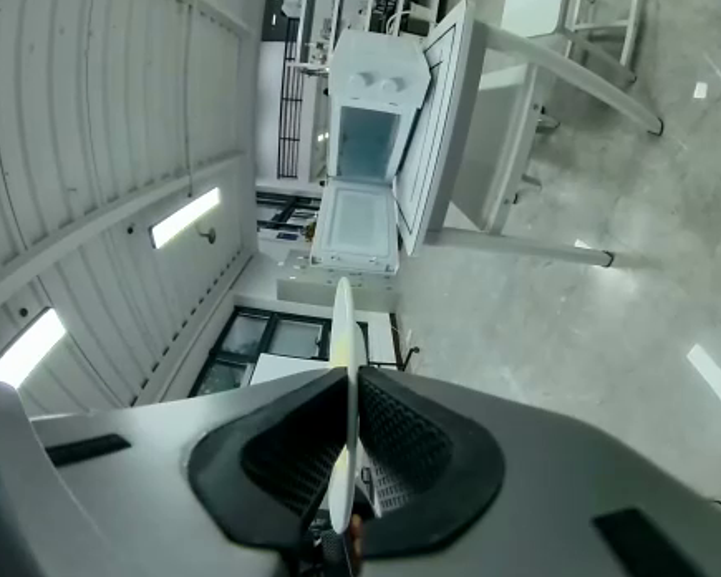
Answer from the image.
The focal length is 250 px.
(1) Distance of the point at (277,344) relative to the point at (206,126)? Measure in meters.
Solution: 3.29 m
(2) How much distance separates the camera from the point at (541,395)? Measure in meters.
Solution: 1.01 m
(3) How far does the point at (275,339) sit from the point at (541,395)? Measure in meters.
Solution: 3.55 m
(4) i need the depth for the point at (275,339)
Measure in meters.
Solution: 3.81 m
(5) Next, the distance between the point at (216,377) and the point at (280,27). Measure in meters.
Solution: 5.50 m
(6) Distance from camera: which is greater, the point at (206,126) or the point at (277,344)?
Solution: the point at (277,344)
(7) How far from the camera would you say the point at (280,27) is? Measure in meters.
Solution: 2.52 m
